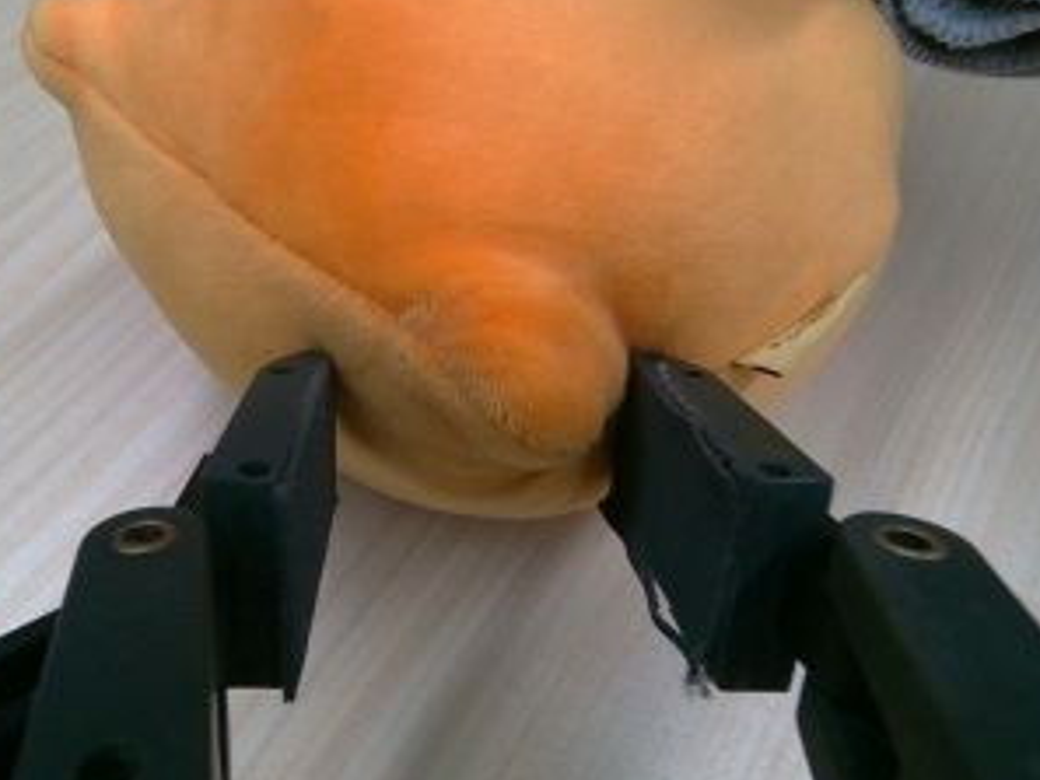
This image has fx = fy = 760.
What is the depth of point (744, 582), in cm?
7.4
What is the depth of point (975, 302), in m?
0.184
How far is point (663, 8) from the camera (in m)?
0.109
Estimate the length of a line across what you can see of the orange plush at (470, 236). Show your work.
Actual size ≈ 12.1 cm
Endpoints: (113, 236), (891, 236)
Apparent size = 891 − 113 = 778 px
